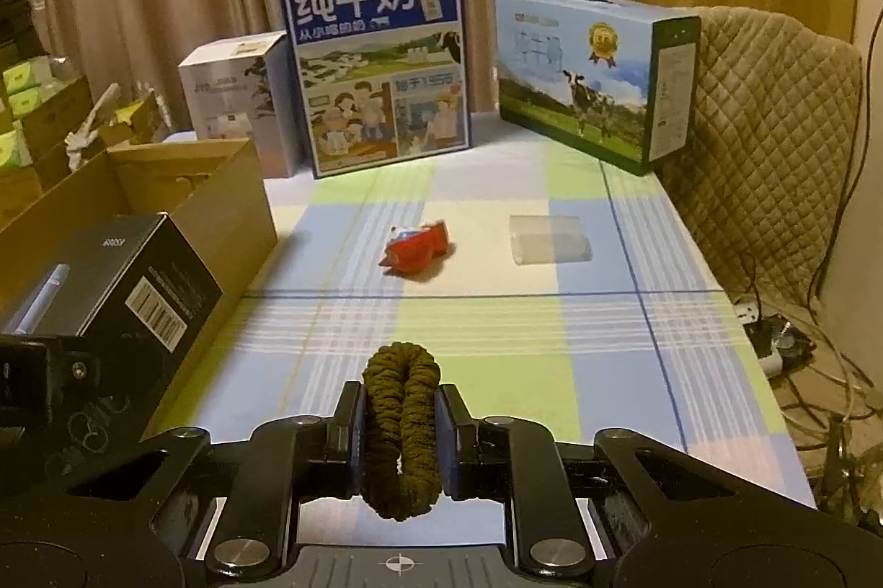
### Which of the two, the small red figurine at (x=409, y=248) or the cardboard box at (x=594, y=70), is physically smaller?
The small red figurine

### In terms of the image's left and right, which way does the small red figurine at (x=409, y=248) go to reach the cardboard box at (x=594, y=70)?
Right

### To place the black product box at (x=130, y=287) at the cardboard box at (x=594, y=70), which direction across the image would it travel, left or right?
Right

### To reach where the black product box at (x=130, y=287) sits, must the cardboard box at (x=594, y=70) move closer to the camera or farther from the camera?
Closer

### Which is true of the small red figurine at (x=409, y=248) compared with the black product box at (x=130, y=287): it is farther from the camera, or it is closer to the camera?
Farther

